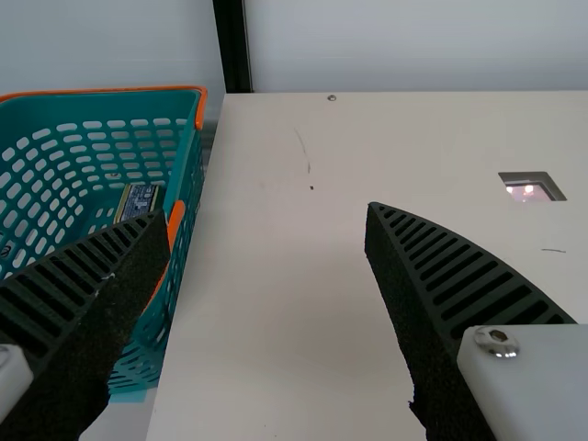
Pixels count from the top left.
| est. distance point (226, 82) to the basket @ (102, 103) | 18.1 centimetres. |
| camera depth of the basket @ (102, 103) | 47.9 centimetres. |
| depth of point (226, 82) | 55.7 centimetres. |
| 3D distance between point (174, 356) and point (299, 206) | 19.8 centimetres. |
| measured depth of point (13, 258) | 38.4 centimetres. |
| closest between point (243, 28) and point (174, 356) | Point (174, 356). |
